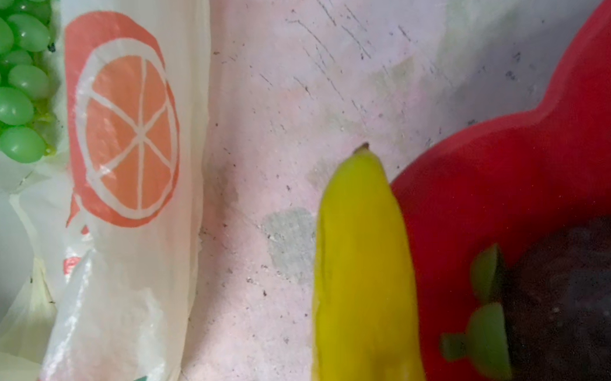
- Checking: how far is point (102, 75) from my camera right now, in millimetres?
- 140 millimetres.
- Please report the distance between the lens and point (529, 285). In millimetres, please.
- 85 millimetres.
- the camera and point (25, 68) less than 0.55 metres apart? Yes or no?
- Yes.
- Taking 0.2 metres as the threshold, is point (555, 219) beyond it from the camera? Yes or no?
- No.
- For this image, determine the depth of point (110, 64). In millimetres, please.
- 141 millimetres.
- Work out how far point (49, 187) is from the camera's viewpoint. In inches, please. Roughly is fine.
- 11 inches.
